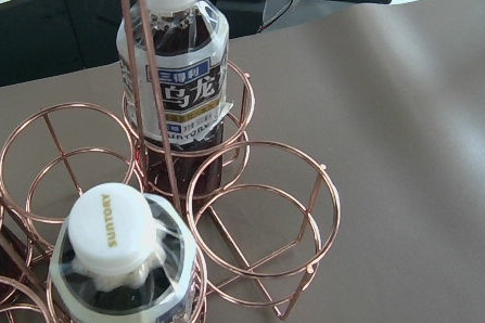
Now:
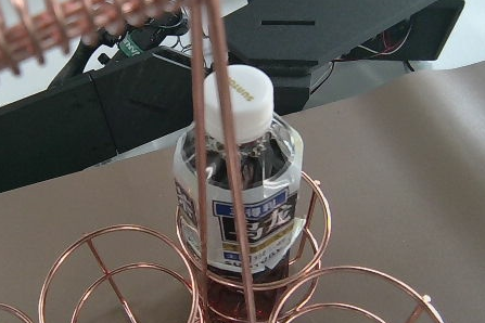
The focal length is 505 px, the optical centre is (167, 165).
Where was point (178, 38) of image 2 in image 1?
out of view
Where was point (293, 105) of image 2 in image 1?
[249, 29]
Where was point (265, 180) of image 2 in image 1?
[190, 48]
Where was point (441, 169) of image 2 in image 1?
[371, 90]
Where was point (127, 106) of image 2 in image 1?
[95, 22]
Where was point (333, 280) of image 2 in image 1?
[265, 177]
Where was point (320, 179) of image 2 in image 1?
[264, 94]
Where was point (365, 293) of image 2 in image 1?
[290, 189]
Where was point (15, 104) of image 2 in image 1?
out of view
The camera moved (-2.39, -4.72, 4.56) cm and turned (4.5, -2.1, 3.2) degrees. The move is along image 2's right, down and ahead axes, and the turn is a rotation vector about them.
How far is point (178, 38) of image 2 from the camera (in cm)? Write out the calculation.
Same point in image 1: out of view, so can't triangulate
Depth ≈ 61.4 cm
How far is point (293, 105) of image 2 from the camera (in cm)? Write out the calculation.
Same point in image 1: (249, 29)
Lens distortion: small
Without the rotation = (249, 29) rotated by (-4.5, 2.1, -3.2) degrees = (260, 65)
Parallax in y = 65 − 105 = -40 px
Pixels from centre = 65 − 165 = -100 px
Depth = (focal length × move down − pixels from centre × move ahead) / parallax = (505 × (-4.72) − (-100) × 4.56) / (-40) = (-2383.6 − (-456)) / (-40) = -1927.6 / (-40) = 48.2 cm
